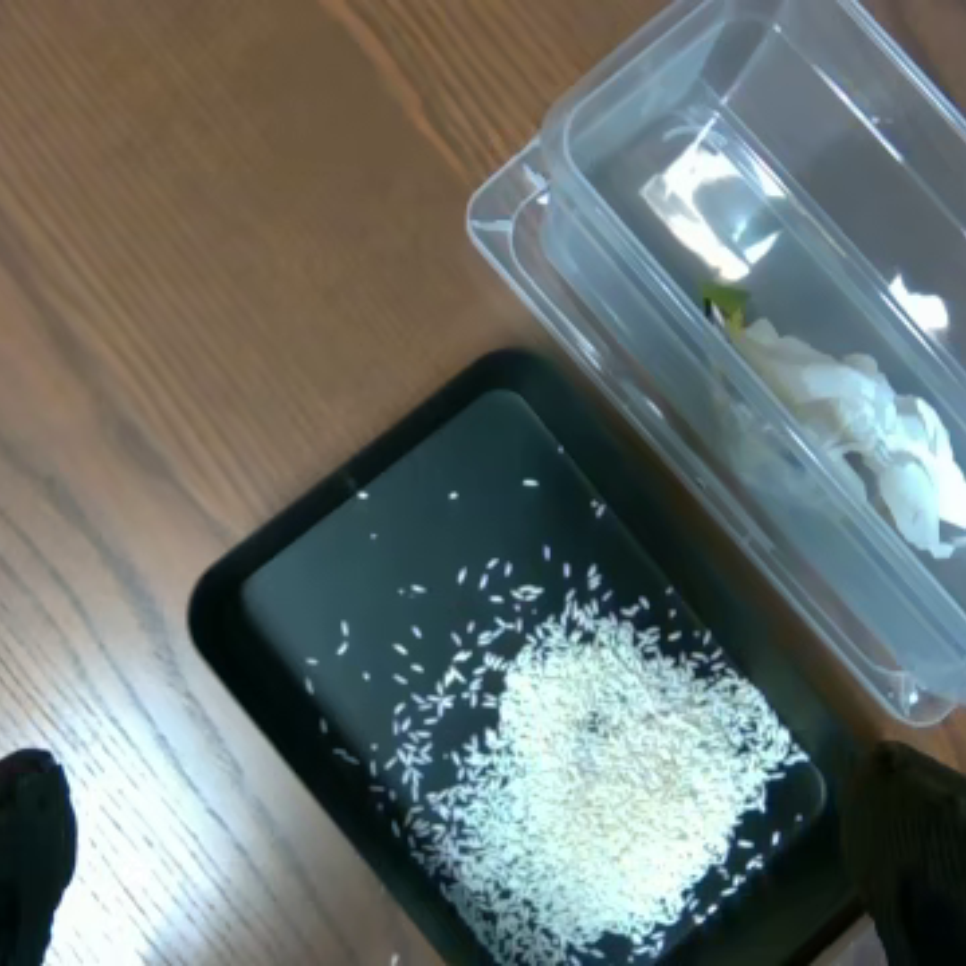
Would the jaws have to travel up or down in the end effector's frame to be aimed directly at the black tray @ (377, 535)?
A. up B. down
B
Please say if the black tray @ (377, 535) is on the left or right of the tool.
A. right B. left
B
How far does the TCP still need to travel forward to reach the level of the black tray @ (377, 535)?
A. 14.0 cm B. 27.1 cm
B
